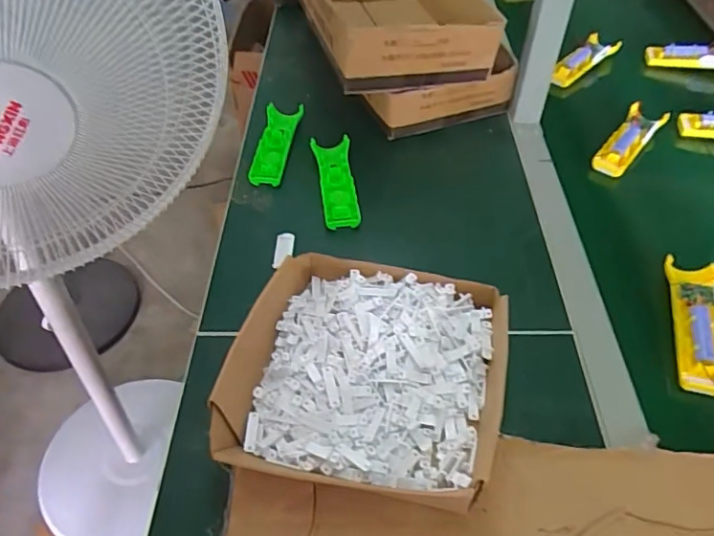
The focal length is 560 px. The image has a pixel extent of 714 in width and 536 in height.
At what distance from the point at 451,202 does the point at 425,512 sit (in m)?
0.450

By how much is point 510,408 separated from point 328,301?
0.201 metres

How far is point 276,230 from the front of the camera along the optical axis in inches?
27.15

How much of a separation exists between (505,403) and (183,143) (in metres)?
0.407

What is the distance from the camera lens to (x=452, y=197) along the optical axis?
2.592 ft

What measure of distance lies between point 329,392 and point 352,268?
0.447 feet

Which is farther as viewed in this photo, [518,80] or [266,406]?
[518,80]

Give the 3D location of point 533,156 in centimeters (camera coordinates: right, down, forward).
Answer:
(25.0, -15.8, 79.2)

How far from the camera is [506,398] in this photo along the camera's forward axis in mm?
526

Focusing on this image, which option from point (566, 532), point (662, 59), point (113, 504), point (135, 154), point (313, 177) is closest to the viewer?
point (566, 532)

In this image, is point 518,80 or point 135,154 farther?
point 518,80

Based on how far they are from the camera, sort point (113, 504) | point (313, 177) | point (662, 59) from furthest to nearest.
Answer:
point (113, 504) → point (662, 59) → point (313, 177)

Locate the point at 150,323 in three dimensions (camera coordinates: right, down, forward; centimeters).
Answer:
(-55.8, 15.1, 151.0)

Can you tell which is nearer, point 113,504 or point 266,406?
point 266,406

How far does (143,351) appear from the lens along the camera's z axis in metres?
1.491

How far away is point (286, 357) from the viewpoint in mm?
519

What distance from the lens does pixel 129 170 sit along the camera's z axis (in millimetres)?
574

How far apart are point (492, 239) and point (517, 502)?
0.391m

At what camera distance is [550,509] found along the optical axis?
46.5 centimetres

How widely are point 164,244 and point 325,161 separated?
0.971 meters

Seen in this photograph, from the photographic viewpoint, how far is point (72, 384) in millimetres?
1305

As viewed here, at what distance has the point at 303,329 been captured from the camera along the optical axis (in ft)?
1.761

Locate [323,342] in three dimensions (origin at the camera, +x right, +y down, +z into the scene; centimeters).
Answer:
(-3.2, 7.0, 52.5)
